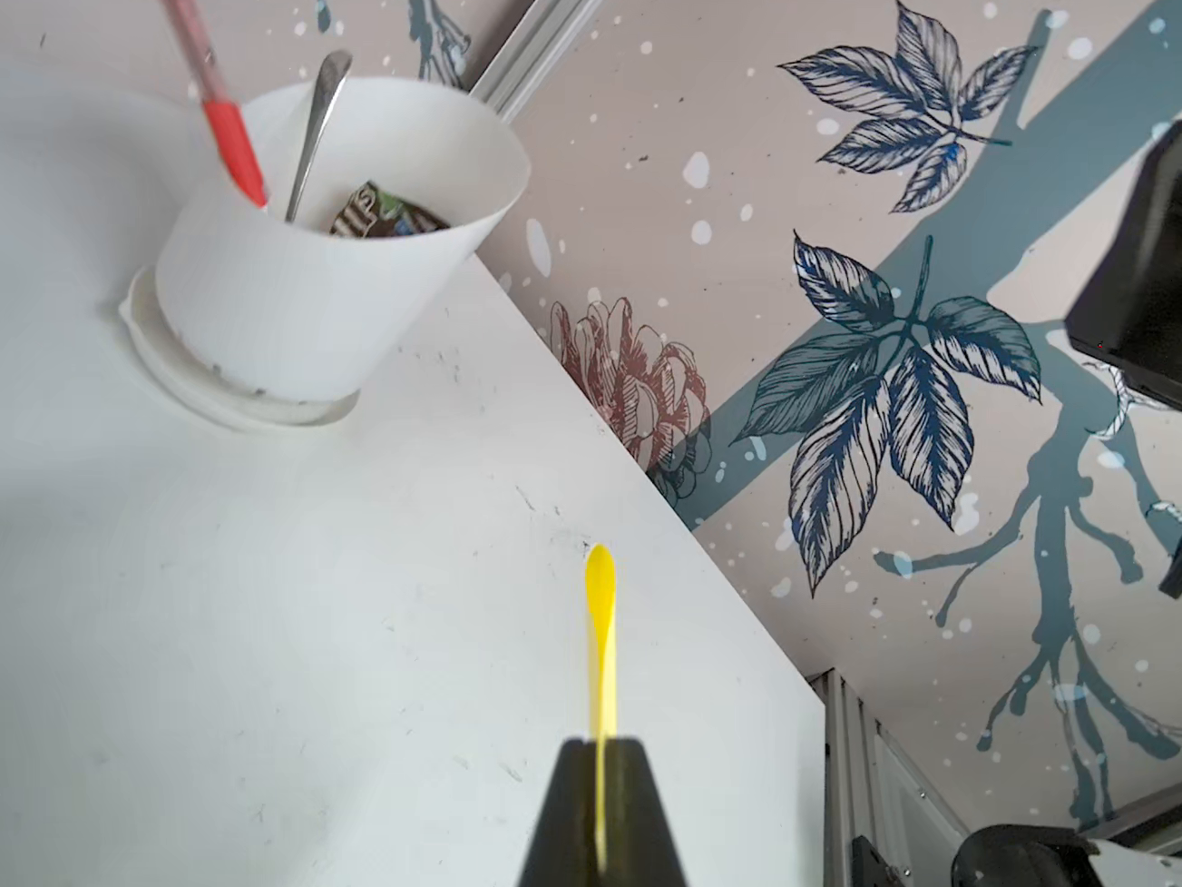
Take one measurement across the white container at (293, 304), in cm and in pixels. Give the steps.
True span ≈ 18.1 cm
Opposite edges: (208, 366), (437, 85)
Span in pixels = √((437 - 208)² + (366 - 85)²) = 362 px
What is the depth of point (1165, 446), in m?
0.578
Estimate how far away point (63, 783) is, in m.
0.183
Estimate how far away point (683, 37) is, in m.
0.651
